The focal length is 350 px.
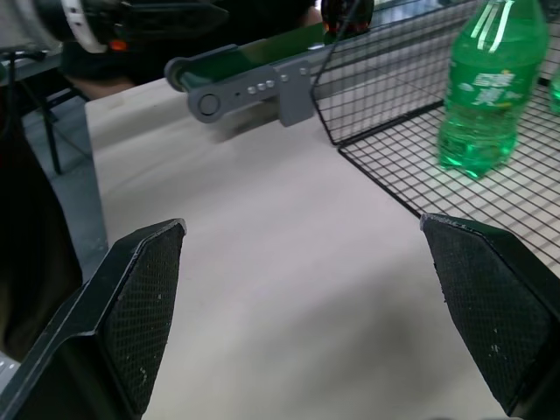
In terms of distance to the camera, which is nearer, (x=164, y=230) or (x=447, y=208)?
(x=164, y=230)

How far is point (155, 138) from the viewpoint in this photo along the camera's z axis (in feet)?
1.378

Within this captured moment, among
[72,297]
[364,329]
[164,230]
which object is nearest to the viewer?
[72,297]

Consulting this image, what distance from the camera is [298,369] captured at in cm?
19.4

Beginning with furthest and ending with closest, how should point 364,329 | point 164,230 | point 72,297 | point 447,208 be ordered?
point 447,208
point 364,329
point 164,230
point 72,297

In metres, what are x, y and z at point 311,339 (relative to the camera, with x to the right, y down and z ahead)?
(0.021, 0.078, 0.206)

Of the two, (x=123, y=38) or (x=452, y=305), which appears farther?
(x=123, y=38)

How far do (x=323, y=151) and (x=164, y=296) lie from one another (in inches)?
11.29

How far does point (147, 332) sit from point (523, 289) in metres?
0.073

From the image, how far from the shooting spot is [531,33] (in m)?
0.222

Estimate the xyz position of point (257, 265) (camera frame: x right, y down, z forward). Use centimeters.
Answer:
(-1.3, 4.1, 25.4)

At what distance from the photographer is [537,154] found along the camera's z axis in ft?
0.985

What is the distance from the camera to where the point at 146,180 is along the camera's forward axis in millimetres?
357

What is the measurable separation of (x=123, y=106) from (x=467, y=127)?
45.8cm

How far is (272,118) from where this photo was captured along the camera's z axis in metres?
0.409

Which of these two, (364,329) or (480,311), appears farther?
(364,329)

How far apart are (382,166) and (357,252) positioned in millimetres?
106

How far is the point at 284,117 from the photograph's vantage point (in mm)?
382

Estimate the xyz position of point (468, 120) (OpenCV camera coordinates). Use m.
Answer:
(0.147, -0.068, 0.262)

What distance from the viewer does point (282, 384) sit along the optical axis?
0.189 metres

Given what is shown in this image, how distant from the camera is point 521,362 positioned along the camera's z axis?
0.206 ft

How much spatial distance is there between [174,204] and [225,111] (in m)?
0.105

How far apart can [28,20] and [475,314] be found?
358 mm
